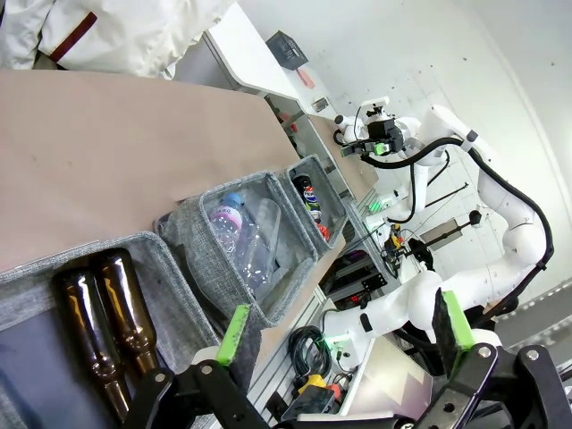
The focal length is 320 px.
### In this picture, how far from the camera is the Bottle basket seen at (183, 286)?
(A) 112 millimeters
(B) 206 millimeters
(C) 690 millimeters
(D) 377 millimeters
D

### Tell me how far into the scene the point at (266, 333) sits, measured from the camera.
(A) 561 millimeters
(B) 1107 millimeters
(C) 2184 millimeters
(D) 284 millimeters
A

### whats closer to the camera the point at (391, 249) or the point at (464, 412)
(A) the point at (391, 249)
(B) the point at (464, 412)
B

### Tell me the distance between the Bottle basket seen at (183, 286) and the point at (206, 44).
(A) 2018 millimeters
(B) 971 millimeters
B

### depth from camera for the point at (451, 178)
(A) 2818 millimeters
(B) 1418 millimeters
A

### Depth reading at the point at (522, 48)?
(A) 1428 millimeters
(B) 2119 millimeters
B

### please estimate depth for the point at (333, 372)
(A) 905 millimeters
(B) 446 millimeters
(C) 635 millimeters
A

### If I drew a straight line from the point at (464, 412) to the point at (266, 333), how long would it be?
(A) 263 millimeters
(B) 186 millimeters
(C) 526 millimeters
(D) 372 millimeters
C

